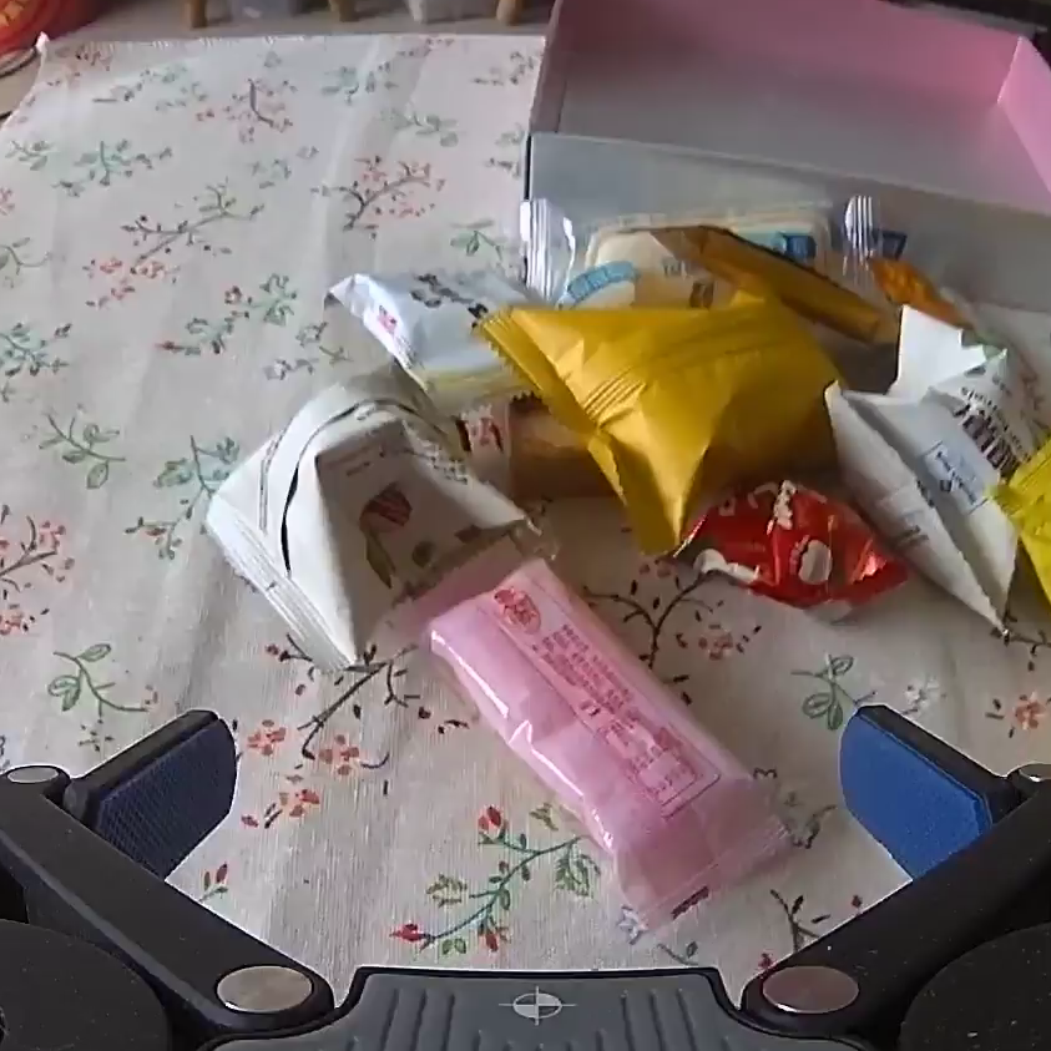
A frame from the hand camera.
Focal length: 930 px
I'm wondering how far the pink box located at (x=687, y=90) is from the pink packet located at (x=680, y=822).
A) 0.149 m B) 0.097 m C) 0.356 m D) 0.231 m
=> C) 0.356 m
closer to camera: the white packet located at (x=354, y=518) or the pink packet located at (x=680, y=822)?
A) the pink packet B) the white packet
=> A) the pink packet
Please, the length of the pink packet located at (x=680, y=822)?
A) 0.060 m B) 0.089 m C) 0.131 m
=> B) 0.089 m
Measure the width of the white packet located at (x=354, y=518) from the image.
A) 0.036 m B) 0.013 m C) 0.022 m D) 0.060 m
=> D) 0.060 m
Seen from the camera, which is farther off, the small red packet located at (x=784, y=540) or the pink box located at (x=687, y=90)?
A) the small red packet B) the pink box
=> B) the pink box
